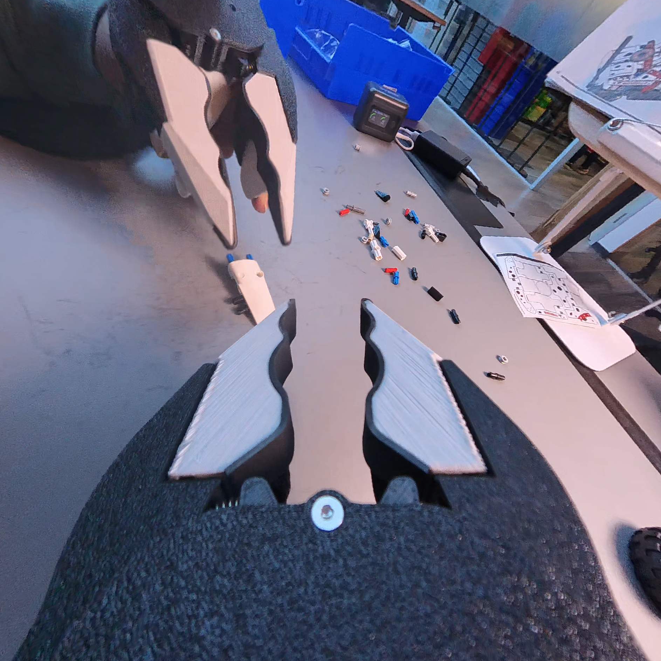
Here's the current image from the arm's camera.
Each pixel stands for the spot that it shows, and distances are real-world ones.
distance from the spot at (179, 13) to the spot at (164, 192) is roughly 0.127 metres
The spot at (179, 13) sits 0.146 metres from the camera.
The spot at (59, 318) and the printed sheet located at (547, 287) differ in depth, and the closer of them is the spot at (59, 318).
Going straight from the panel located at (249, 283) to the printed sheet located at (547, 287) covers 0.398 metres.
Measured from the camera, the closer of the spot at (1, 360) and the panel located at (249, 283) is the spot at (1, 360).
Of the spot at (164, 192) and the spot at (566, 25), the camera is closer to the spot at (164, 192).
